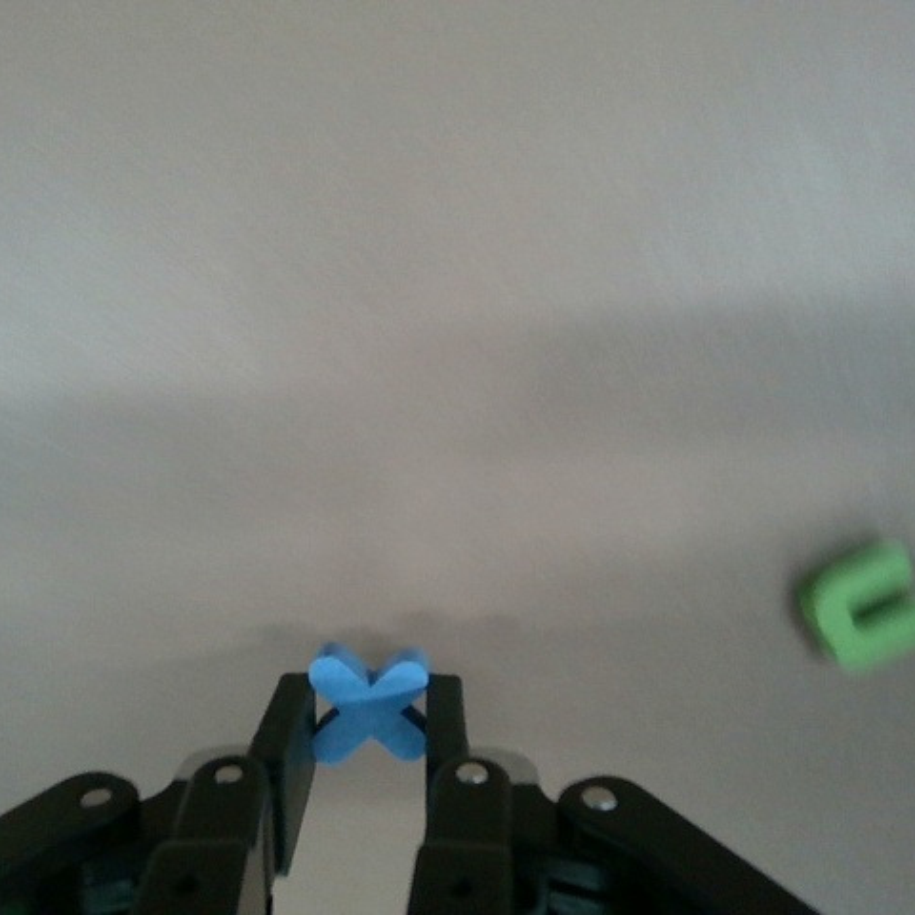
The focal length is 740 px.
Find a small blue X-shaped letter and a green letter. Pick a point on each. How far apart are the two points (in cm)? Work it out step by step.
Small blue X-shaped letter: at (368, 683), depth ≈ 15.5 cm
Green letter: at (868, 605), depth ≈ 17.0 cm
Gap across the image ≈ 11.6 cm
Depth gap = 17.0 − 15.5 = 1.5 cm
Total distance = √(gap across the image² + depth gap²) = √(11.6² + 1.5²) = 11.7 cm
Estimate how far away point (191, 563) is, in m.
0.178
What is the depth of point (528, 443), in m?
0.170
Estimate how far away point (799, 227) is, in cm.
16.0
